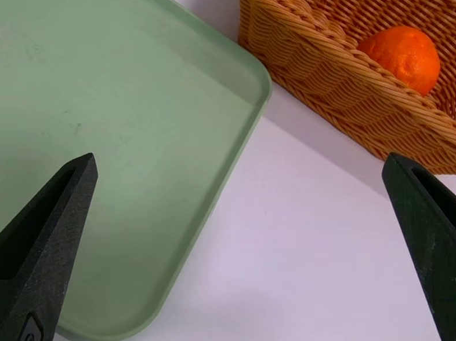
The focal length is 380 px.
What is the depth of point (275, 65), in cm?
33.7
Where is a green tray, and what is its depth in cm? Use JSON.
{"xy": [5, 85], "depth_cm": 25.5}
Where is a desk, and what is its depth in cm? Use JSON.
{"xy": [296, 271], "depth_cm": 27.9}
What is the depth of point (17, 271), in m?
0.080
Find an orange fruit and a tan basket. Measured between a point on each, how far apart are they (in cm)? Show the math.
Orange fruit: at (403, 57), depth ≈ 31.0 cm
Tan basket: at (342, 104), depth ≈ 33.1 cm
Difference across the image ≈ 5.6 cm
Depth difference = 33.1 - 31.0 = 2.1 cm
Distance = √(difference across the image² + depth difference²) = √(5.6² + 2.1²) = 6.0 cm
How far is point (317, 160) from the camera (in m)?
0.334
